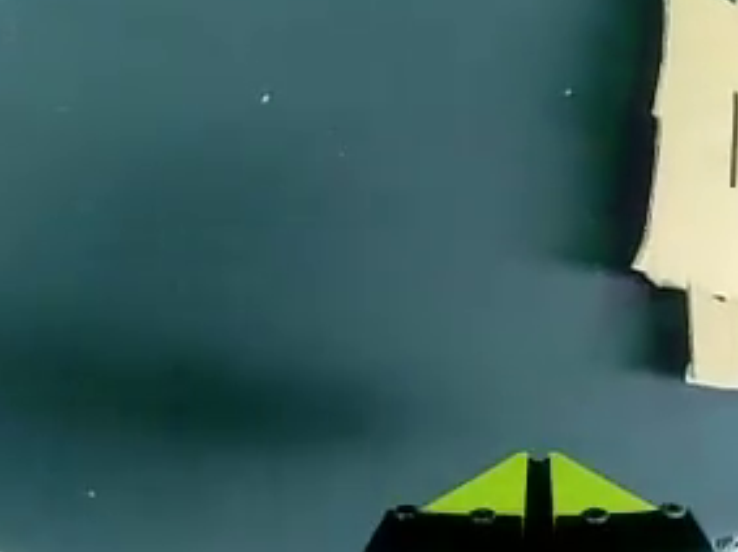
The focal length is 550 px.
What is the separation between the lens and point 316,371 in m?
0.164

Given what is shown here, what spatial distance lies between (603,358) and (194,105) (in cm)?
15.9

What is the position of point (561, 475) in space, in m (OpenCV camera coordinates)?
(0.037, 0.041, 0.101)

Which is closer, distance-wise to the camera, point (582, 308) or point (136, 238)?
point (136, 238)

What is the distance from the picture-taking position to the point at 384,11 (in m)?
0.163

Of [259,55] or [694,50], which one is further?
[694,50]

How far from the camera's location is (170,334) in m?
0.157

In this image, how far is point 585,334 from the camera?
0.582 feet

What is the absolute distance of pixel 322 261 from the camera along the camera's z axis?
164 millimetres

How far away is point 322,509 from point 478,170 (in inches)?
4.69

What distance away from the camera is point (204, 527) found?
16.0 centimetres

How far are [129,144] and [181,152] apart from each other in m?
0.018

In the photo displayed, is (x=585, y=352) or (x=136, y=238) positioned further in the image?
(x=585, y=352)

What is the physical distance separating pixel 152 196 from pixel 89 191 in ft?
0.071

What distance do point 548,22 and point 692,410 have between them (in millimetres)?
161

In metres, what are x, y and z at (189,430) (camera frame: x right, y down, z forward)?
(-0.057, 0.046, 0.159)

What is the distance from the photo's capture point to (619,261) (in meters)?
0.179

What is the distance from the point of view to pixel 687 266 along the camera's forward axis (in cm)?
17.9

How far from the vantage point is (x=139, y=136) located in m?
0.153

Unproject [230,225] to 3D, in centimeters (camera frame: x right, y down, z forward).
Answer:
(-4.1, -1.4, 15.9)

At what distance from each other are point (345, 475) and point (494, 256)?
0.277 ft
